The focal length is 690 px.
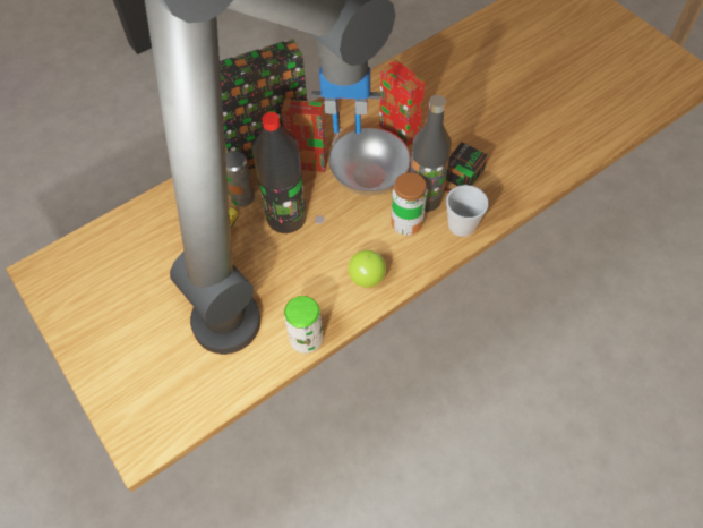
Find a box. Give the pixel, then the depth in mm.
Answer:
(307, 132), 1468 mm

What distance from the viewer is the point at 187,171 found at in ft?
3.144

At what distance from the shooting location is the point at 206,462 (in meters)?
2.017

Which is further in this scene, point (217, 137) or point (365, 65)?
point (365, 65)

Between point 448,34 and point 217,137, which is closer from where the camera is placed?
point 217,137

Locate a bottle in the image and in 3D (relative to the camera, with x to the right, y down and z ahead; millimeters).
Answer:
(433, 153), at (160, -216, 1355)

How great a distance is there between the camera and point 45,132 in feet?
8.813

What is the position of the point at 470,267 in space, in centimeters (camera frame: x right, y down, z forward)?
(40.2, 1.3, 234.5)

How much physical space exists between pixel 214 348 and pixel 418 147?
0.556 m

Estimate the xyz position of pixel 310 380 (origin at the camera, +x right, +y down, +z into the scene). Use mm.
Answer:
(-126, 360, 2145)

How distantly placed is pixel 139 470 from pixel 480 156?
94.5cm

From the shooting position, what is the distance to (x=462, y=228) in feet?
4.754

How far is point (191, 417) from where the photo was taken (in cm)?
128.6

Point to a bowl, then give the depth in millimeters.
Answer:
(369, 161), 1588 millimeters

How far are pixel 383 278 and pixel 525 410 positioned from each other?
36.49 inches

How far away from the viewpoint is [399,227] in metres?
1.466

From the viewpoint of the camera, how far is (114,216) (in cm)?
152.3

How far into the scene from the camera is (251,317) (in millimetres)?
1352

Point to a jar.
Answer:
(409, 203)

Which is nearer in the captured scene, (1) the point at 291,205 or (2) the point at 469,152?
(1) the point at 291,205

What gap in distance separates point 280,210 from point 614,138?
31.74 inches
